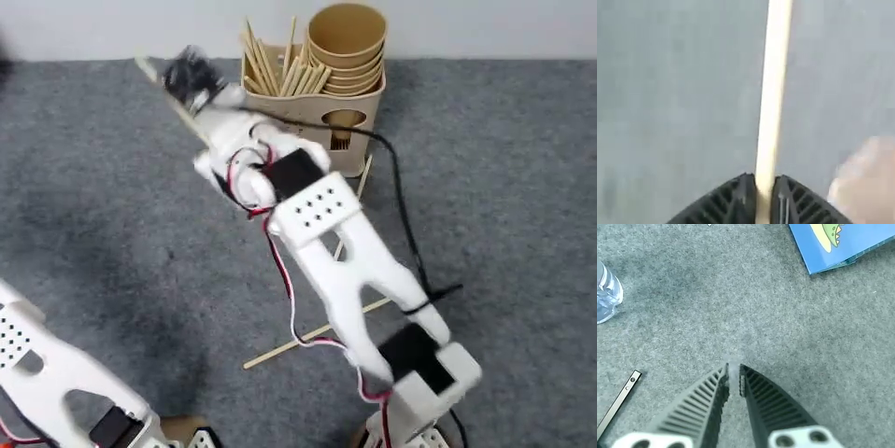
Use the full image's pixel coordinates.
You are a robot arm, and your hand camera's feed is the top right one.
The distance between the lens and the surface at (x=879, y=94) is 0.328 m.
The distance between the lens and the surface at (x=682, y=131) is 0.297 m.
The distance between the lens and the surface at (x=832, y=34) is 0.342 m.
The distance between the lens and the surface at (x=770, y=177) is 0.131 m.
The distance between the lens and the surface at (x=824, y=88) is 0.323 m.
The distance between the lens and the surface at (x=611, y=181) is 0.279 m.
